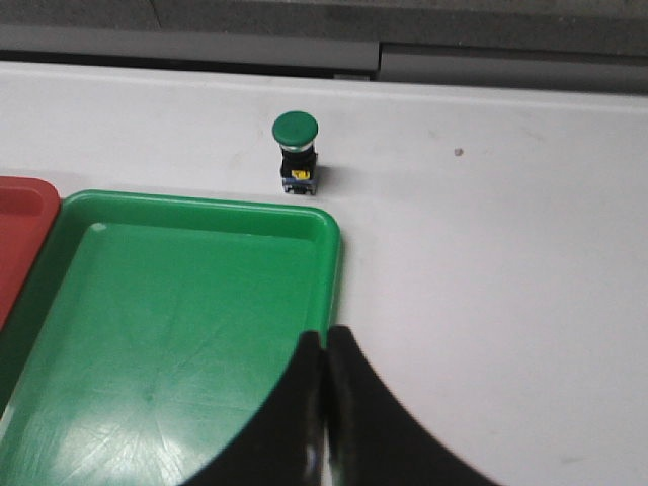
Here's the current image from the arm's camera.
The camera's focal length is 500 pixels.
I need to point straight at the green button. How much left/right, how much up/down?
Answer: 26 millimetres to the left and 8 millimetres up
